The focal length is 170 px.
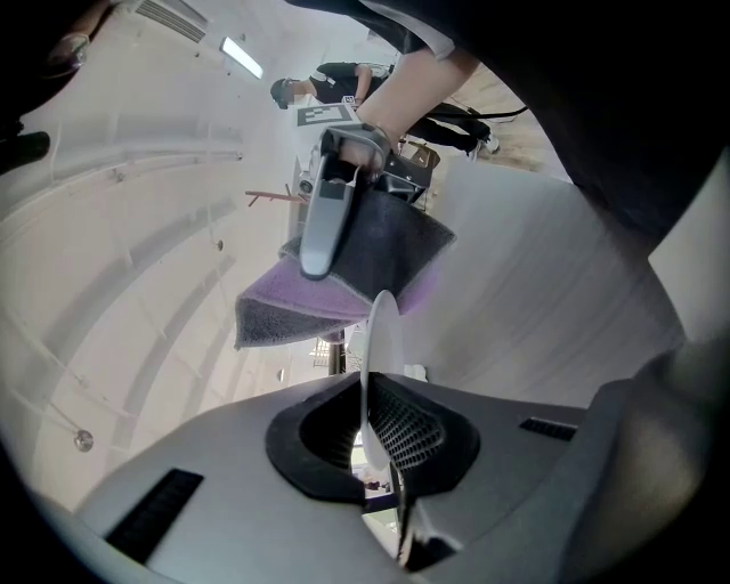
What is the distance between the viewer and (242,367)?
467.0 centimetres

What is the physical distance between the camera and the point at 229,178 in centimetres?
294.5

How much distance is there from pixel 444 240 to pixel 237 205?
4939 millimetres

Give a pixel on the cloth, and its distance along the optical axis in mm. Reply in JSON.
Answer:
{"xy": [341, 283], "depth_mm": 139}

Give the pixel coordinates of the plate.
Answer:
(380,341)

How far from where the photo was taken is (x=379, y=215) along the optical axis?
0.508 ft

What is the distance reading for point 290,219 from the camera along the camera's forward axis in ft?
13.97

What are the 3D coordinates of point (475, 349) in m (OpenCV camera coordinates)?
(0.258, 0.145, 0.354)

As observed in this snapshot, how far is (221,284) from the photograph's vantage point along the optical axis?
379.2cm

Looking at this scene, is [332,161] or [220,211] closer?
[332,161]

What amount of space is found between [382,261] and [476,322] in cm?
34.5

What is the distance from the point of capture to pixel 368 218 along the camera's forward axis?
152mm

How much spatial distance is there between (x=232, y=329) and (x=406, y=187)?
18.881ft

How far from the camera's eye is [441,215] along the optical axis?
562mm

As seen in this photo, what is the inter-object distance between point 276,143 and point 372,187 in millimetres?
4452

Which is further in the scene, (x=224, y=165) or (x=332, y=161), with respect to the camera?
(x=224, y=165)

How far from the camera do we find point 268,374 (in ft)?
20.10

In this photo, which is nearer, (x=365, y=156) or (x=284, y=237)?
(x=365, y=156)

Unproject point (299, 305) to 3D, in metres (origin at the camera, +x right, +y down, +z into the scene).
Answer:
(-0.049, 0.013, 0.124)
